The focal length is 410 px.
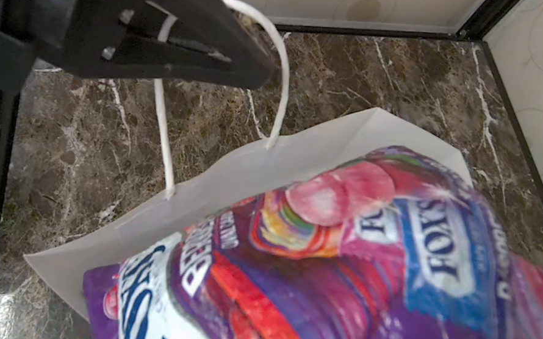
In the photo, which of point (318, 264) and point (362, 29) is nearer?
point (318, 264)

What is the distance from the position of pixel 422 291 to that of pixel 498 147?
632 mm

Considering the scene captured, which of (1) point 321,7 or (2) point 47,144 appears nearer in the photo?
(2) point 47,144

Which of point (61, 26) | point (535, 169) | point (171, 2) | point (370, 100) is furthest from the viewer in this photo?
point (535, 169)

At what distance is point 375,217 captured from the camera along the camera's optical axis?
92 millimetres

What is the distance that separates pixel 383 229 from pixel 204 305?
41 mm

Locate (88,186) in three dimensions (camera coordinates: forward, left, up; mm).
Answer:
(465, 214, -17)

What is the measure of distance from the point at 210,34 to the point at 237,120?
0.397 meters

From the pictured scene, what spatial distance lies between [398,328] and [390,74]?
0.602 m

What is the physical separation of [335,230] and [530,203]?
0.624m

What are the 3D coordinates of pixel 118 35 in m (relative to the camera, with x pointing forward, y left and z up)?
(0.141, 0.055, 0.045)

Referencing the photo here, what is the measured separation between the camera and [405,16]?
71.9cm

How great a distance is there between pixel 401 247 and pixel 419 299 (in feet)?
0.033

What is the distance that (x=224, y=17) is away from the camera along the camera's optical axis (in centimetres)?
14.6

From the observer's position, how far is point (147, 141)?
1.643 ft

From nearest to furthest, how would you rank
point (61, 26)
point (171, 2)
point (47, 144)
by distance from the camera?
point (61, 26)
point (171, 2)
point (47, 144)

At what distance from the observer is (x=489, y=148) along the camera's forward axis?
0.628m

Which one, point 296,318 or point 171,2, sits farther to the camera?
point 171,2

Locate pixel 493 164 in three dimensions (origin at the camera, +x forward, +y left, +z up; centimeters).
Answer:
(61.8, -32.1, 1.0)

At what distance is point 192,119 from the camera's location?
525 mm

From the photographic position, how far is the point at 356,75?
2.030 ft

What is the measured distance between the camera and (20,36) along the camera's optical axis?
0.365ft

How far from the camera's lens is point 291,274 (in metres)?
0.085
